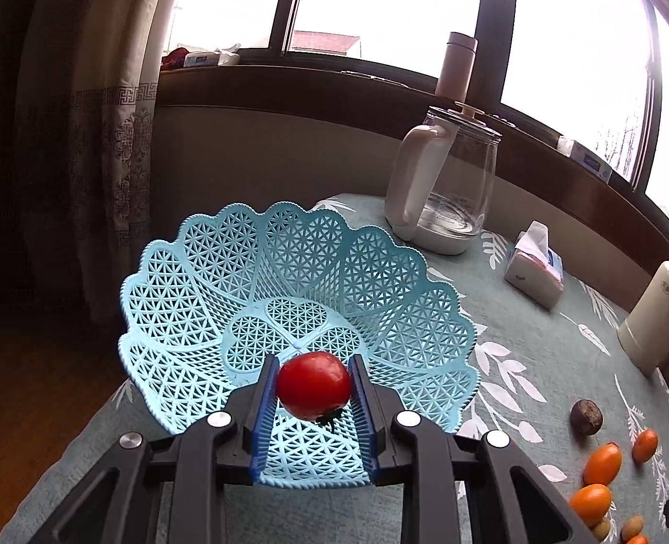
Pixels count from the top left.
Which sits further from the lens, pixel (243, 539) or pixel (171, 169)?
Pixel (171, 169)
Give me the depth of pixel (399, 289).
9.2 in
Estimate the camera's range to pixel (110, 107).
20.8 in
Q: distance between pixel (171, 169) and pixel (186, 193)?
3.5 in
In this picture, how far from the camera is pixel (386, 135)?
22.0 in
Could you estimate how far pixel (119, 373) is from the camera?
31.3 in
